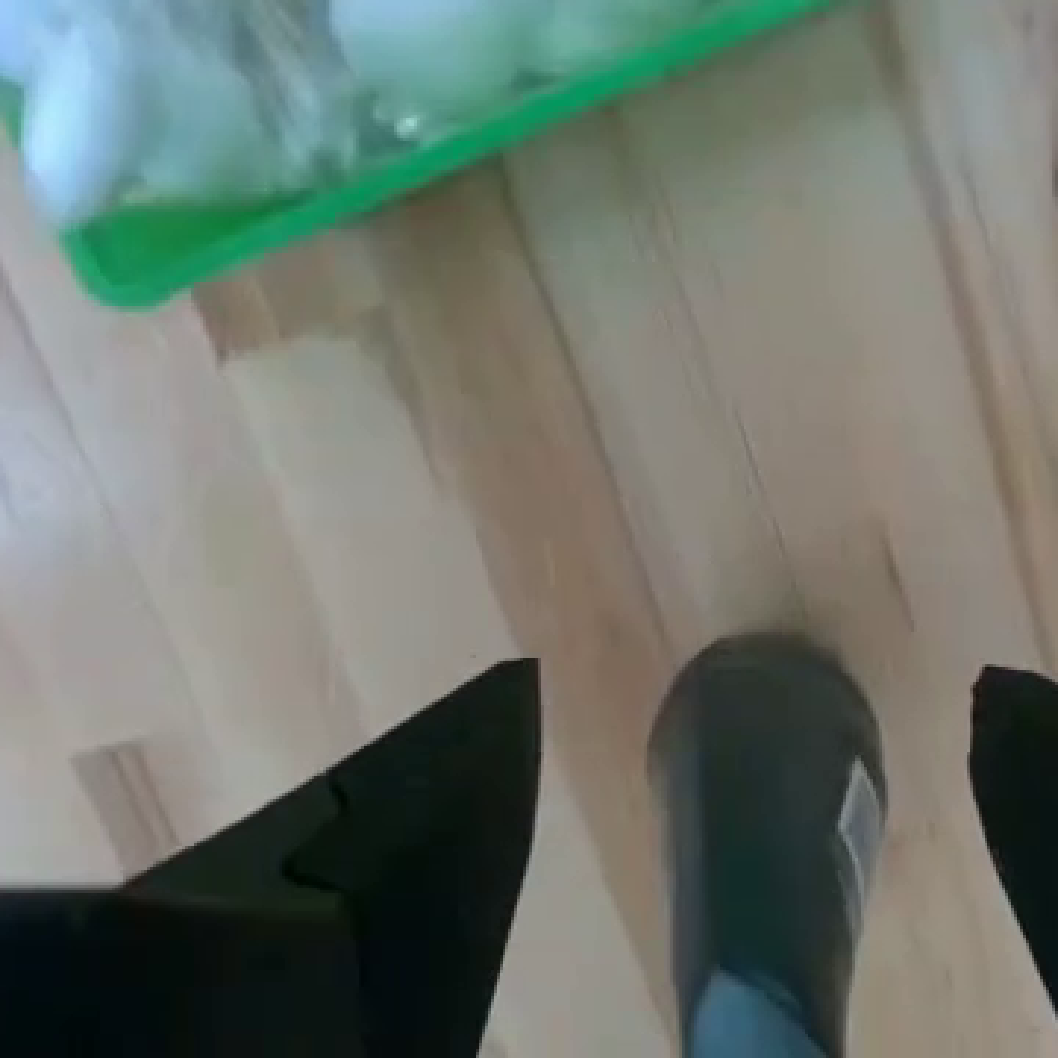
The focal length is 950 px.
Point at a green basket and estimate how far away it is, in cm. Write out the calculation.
Position in the image: (151, 251)
Endpoints: (80, 277), (702, 60)
Size in the image = √((702 - 80)² + (277 - 60)²) = 659 px
Real size ≈ 11.9 cm
Distance from the camera = focal length · real size / size in the image = 950 · 11.9 / 659 = 17.2 cm
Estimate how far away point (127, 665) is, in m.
0.24
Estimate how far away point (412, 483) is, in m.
0.22
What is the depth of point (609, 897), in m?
0.23
